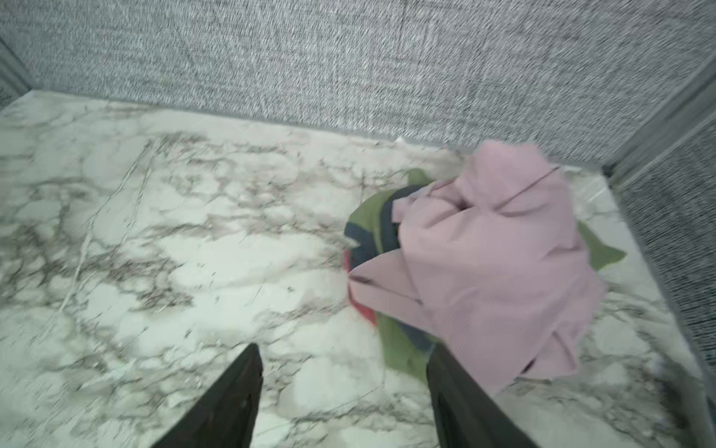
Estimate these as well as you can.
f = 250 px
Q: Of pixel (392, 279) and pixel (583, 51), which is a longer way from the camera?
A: Pixel (583, 51)
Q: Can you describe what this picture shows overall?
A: A marbled white surface with grey and brown veining is bordered by grey, woven-looking panels. A crumpled pink cloth lies on the right side, on top of something green, dark blue and red. Two dark gripper fingers reach in from the bottom edge.
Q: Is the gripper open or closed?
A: Open
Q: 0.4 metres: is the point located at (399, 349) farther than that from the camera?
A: No
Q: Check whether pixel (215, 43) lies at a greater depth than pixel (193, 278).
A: Yes
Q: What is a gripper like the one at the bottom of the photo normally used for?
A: Grasping and moving objects
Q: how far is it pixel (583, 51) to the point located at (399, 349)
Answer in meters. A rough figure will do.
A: 0.44 metres
